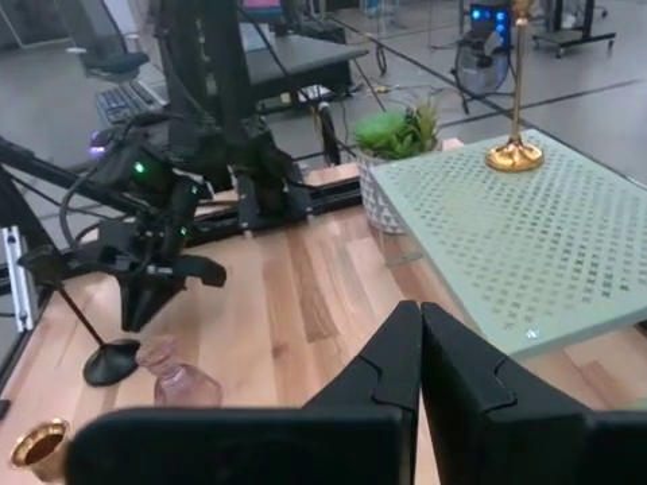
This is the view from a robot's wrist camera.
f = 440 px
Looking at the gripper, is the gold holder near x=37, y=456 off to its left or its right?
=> left
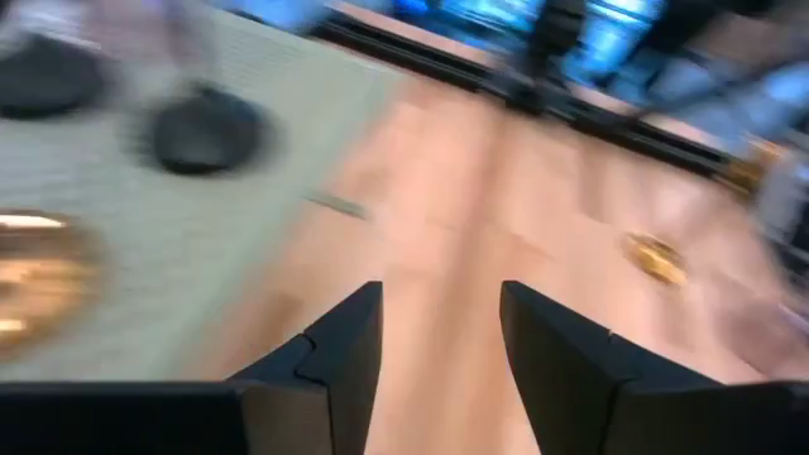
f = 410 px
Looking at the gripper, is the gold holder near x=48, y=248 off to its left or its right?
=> left
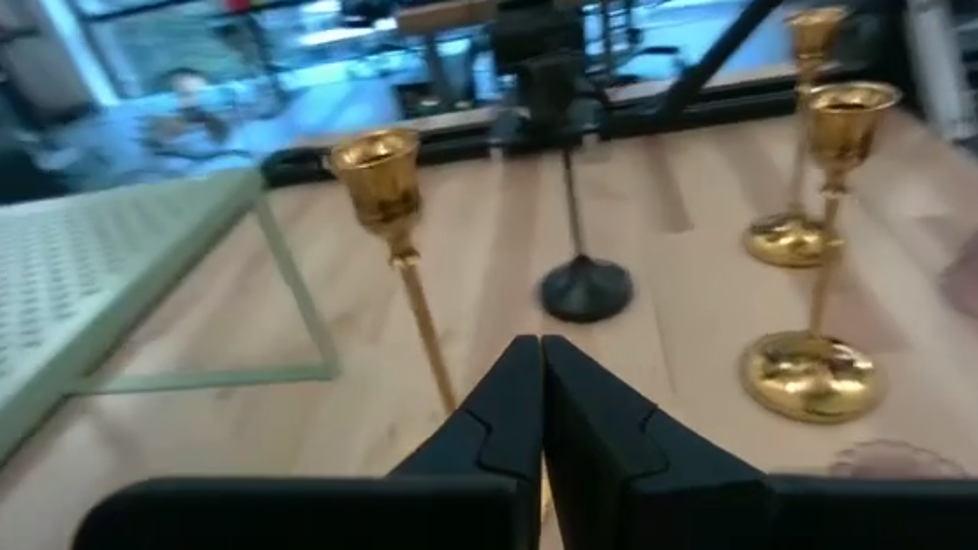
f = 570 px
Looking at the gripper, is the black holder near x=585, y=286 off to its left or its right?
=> right
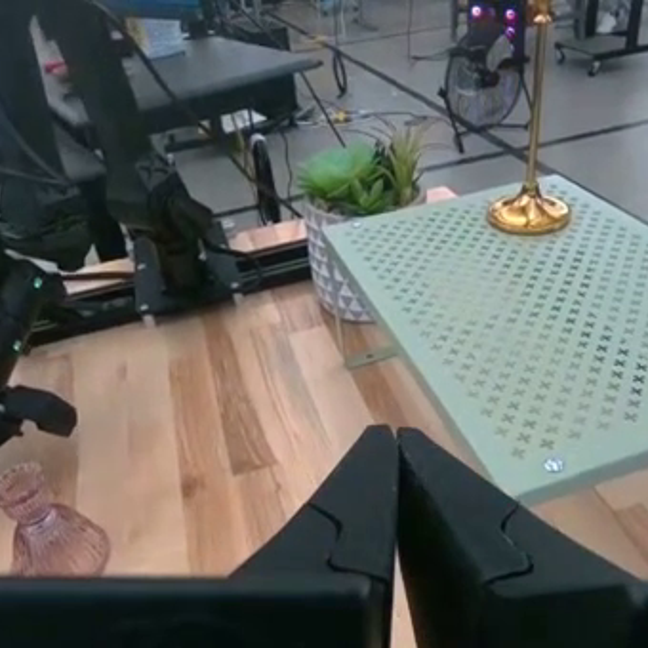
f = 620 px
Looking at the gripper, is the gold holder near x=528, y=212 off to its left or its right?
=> right
